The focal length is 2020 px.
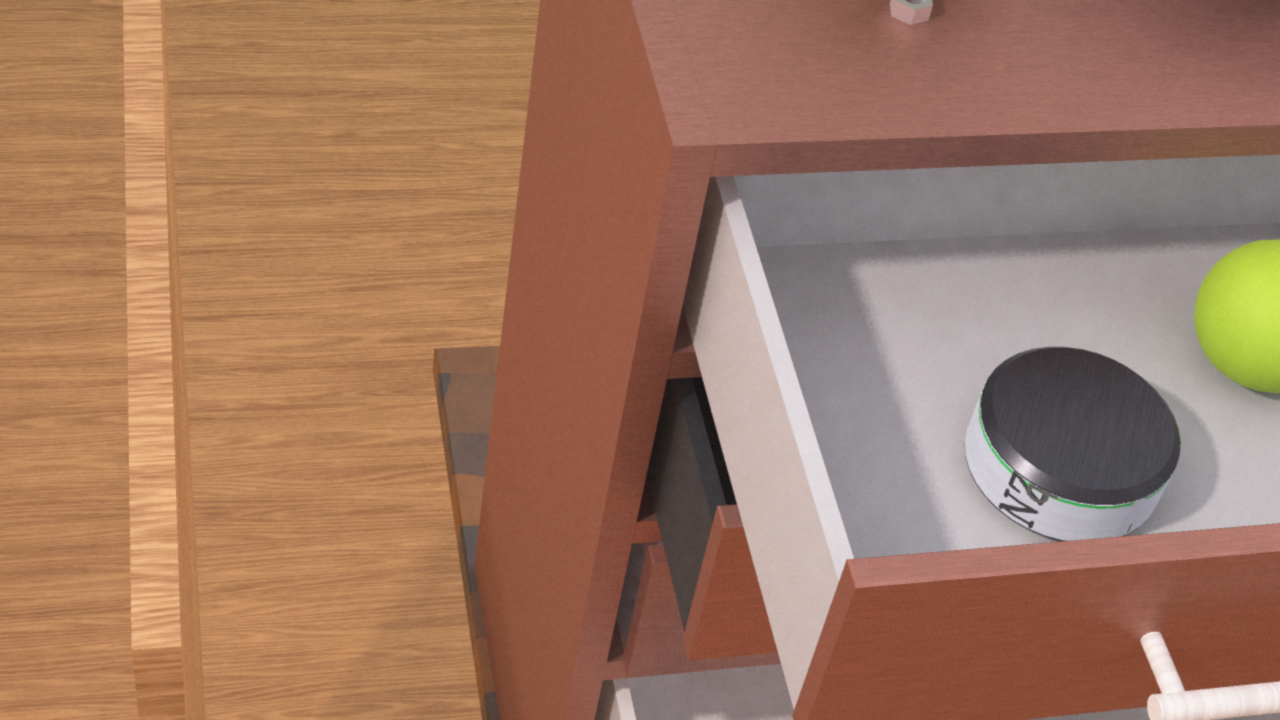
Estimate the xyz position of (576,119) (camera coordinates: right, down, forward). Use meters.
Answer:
(-0.031, -0.116, 0.972)

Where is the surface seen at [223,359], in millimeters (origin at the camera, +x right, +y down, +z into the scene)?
(-558, -1, 2704)

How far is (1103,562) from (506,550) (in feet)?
2.029

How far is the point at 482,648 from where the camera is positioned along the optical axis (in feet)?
4.517

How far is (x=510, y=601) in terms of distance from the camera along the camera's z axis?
4.150 ft

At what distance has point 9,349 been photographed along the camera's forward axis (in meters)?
2.668

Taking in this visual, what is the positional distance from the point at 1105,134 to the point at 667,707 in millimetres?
502

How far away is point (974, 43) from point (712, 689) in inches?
19.38

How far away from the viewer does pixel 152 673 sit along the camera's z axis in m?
0.855

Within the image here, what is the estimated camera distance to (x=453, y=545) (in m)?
2.551

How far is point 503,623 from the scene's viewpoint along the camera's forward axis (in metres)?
1.299

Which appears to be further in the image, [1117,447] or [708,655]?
[708,655]

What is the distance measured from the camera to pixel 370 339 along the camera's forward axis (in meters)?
2.761

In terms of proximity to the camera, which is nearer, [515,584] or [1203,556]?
[1203,556]

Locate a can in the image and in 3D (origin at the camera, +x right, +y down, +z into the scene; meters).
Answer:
(1071,444), at (0.177, 0.035, 0.827)

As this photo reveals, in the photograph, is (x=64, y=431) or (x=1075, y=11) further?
(x=64, y=431)

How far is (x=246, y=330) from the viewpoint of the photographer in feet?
8.999

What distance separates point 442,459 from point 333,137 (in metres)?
0.629
